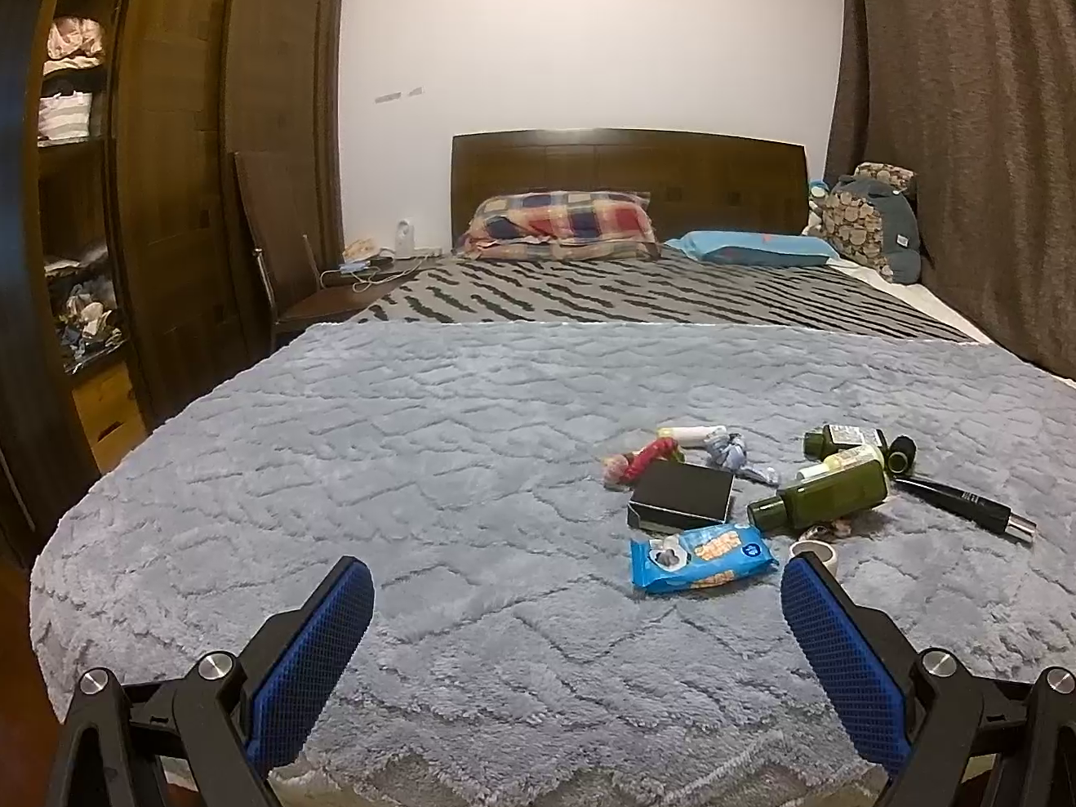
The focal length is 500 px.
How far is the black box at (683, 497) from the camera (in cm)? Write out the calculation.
Physical size: about 7.6 cm
Edge pixels: (631, 494), (732, 500)
Size in the image = sqrt((732 - 631)^2 + (500 - 494)^2) = 101 px
Distance = focal length * physical size / size in the image = 500 * 7.6 / 101 = 37.6 cm
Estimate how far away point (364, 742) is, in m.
0.21
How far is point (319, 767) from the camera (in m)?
0.21
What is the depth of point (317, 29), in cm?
143.7
